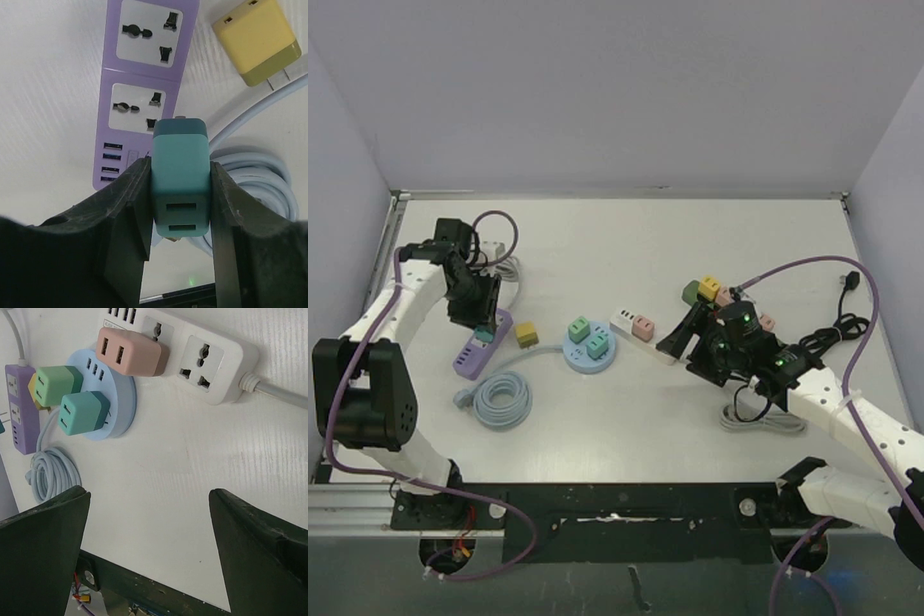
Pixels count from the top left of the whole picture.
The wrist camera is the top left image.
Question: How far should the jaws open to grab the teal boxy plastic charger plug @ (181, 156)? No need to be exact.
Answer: About 1 in.

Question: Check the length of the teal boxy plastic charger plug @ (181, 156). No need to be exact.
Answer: About 2 in.

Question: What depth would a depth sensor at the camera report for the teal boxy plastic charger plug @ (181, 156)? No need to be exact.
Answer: About 5 in.

